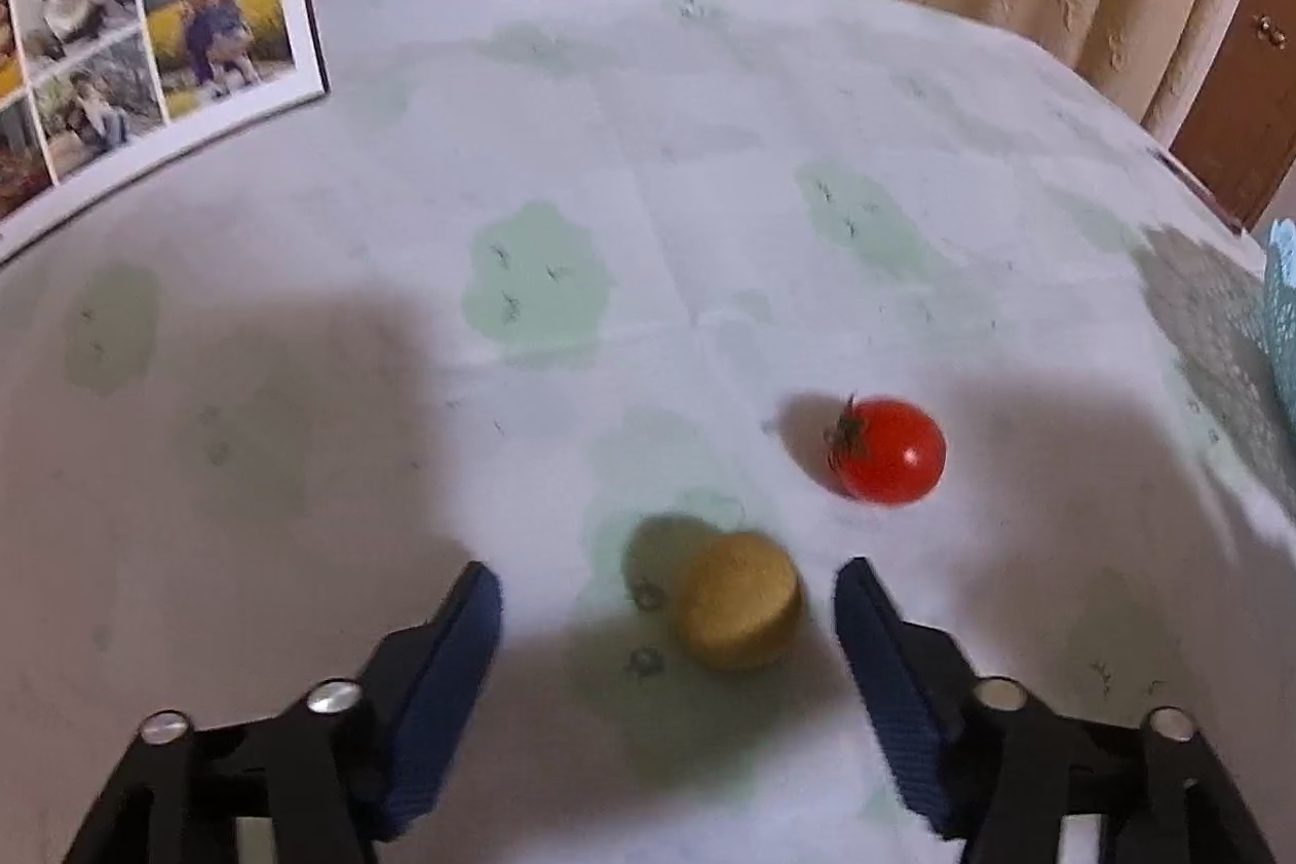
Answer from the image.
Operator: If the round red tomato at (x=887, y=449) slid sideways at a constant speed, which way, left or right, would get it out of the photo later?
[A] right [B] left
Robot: [B]
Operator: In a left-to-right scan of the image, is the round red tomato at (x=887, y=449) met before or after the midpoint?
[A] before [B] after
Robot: [B]
